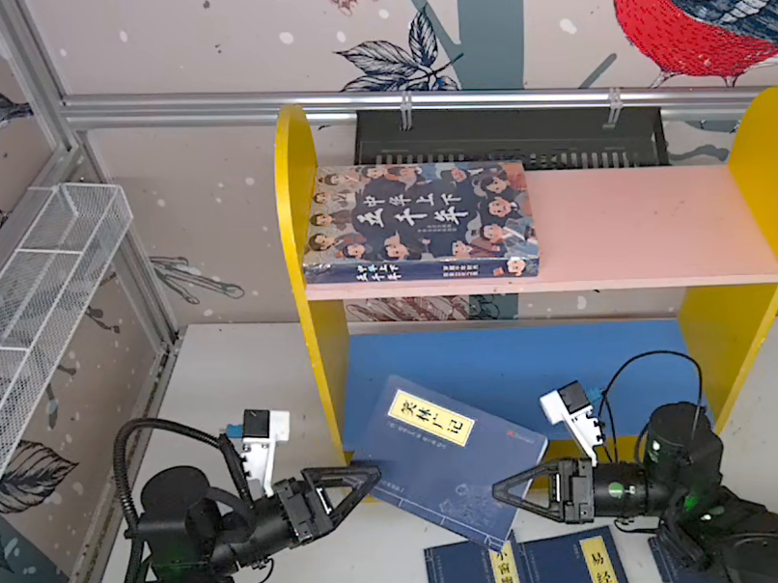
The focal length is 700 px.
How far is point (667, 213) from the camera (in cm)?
78.5
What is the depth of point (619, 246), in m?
0.753
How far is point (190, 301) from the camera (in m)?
1.227
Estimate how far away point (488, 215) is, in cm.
73.9
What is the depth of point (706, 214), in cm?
78.3
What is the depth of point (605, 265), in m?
0.723
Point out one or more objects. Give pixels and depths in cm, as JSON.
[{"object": "large illustrated colourful book", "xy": [389, 221], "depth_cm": 73.0}, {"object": "black vent panel", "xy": [609, 141], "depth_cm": 95.3}]
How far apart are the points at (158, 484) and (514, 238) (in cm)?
40.9
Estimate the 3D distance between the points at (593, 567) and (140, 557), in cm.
55.8
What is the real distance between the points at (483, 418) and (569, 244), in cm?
20.9
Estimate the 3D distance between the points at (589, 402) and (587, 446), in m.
0.050
